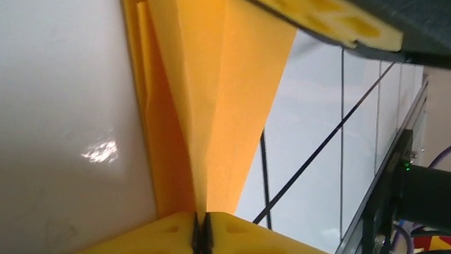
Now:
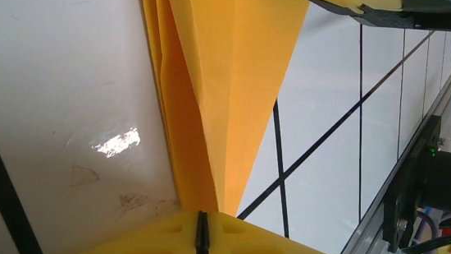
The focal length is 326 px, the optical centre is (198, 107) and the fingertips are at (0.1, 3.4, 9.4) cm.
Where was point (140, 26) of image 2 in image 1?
[125, 58]
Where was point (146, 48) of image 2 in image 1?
[131, 81]
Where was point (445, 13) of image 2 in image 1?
[444, 56]
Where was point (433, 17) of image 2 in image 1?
[428, 57]
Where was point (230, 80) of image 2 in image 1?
[218, 112]
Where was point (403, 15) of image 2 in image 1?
[397, 52]
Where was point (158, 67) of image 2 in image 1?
[143, 103]
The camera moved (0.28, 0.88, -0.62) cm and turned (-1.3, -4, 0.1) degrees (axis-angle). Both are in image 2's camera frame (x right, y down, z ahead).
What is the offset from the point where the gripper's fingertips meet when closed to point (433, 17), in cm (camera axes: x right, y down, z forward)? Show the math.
In image 1: (428, 57)
Lens distortion: small
Corrected for the turn = (428, 57) rotated by (1.3, 4, -0.1) degrees = (465, 46)
Shift in x = 465 - 433 = 32 px
Pixels from centre = 465 - 198 = 267 px
Depth = (focal length * move right - pixels from centre * move ahead) / shift = (326 * 0.28 - 267 * (-0.62)) / 32 = (91.28 - (-165.54)) / 32 = 256.82 / 32 = 8.0 cm
Right of the camera = (x - centre x) * depth / focal length = (433 - 198) * 8.0 / 326 = 5.8 cm
Down from the camera = (y - centre y) * depth / focal length = (17 - 107) * 8.0 / 326 = -2.2 cm
Offset = (right, down, depth) - fingertips = (5.8, -2.2, 8.0) - (0.1, 3.4, 9.4) = (5.7, -5.6, -1.4) cm
Would the fingertips close on that exact spot? no
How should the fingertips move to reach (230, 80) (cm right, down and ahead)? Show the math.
In image 1: (218, 112)
Lens distortion: small
Corrected for the turn = (218, 112) rotated by (1.3, 4, -0.1) degrees = (241, 105)
Shift in y = 105 - 80 = 25 px
Pixels from centre = 105 - 107 = -2 px
Depth = (focal length * move down - pixels from centre * move ahead) / shift = (326 * 0.88 - (-2) * (-0.62)) / 25 = (286.88 - 1.24) / 25 = 285.64 / 25 = 11.4 cm
Right of the camera = (x - centre x) * depth / focal length = (230 - 198) * 11.4 / 326 = 1.1 cm
Down from the camera = (y - centre y) * depth / focal length = (80 - 107) * 11.4 / 326 = -0.9 cm
Offset = (right, down, depth) - fingertips = (1.1, -0.9, 11.4) - (0.1, 3.4, 9.4) = (1.0, -4.3, 2.0) cm
Would the fingertips close on that exact spot? no
